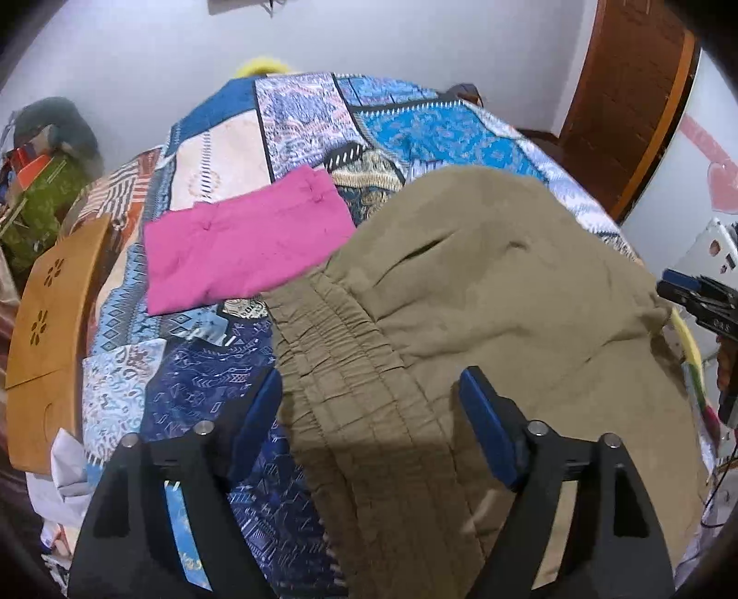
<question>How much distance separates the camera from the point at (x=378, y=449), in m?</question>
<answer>0.114 metres.</answer>
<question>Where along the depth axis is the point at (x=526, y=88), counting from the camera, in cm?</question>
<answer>131.1 centimetres.</answer>
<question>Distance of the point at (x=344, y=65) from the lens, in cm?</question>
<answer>100.2 centimetres.</answer>
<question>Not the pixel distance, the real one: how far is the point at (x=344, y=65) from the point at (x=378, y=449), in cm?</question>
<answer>146.6 centimetres.</answer>
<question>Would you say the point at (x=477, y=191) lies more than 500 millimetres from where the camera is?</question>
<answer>No.</answer>
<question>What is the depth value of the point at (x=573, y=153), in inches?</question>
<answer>61.8 inches.</answer>
